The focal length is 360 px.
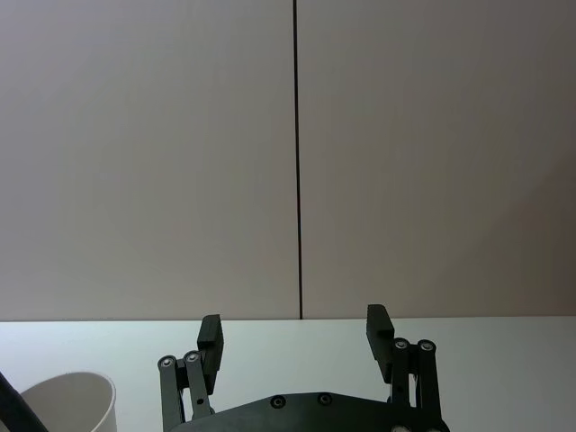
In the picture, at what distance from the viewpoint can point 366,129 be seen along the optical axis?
45.7cm

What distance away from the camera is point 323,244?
1.679 ft

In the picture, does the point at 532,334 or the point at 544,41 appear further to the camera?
the point at 532,334

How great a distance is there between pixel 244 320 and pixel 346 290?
16.5 cm

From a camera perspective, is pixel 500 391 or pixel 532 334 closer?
pixel 500 391

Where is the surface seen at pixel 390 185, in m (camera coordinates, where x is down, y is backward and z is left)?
(-0.042, -0.480, -0.141)

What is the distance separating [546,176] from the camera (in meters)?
0.466

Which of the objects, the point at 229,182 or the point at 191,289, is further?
the point at 191,289

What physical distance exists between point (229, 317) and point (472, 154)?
0.422 m

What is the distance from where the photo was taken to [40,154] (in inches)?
19.19

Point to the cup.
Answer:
(67, 403)

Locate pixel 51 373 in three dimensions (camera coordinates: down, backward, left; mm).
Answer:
(209, -469, 312)

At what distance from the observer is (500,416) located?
1.257 ft

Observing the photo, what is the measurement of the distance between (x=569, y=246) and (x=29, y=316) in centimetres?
83.7

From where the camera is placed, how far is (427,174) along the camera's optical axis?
18.60 inches

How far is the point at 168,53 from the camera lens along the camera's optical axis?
1.437 ft

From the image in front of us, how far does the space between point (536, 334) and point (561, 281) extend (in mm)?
89

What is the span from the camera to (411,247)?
508mm
